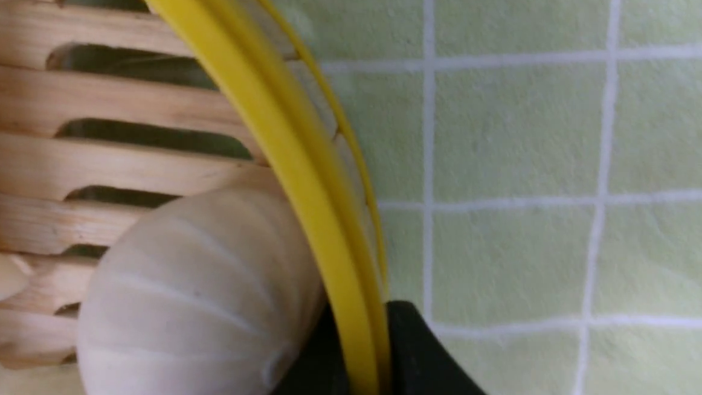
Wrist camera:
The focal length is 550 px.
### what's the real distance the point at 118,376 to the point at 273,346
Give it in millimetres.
Around 26 mm

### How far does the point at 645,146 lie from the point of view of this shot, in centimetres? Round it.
Around 15 cm

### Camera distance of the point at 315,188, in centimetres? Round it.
Around 8 cm

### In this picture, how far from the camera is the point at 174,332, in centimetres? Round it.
Around 9 cm

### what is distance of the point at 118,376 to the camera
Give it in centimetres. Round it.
Around 9 cm

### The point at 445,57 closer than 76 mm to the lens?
Nope

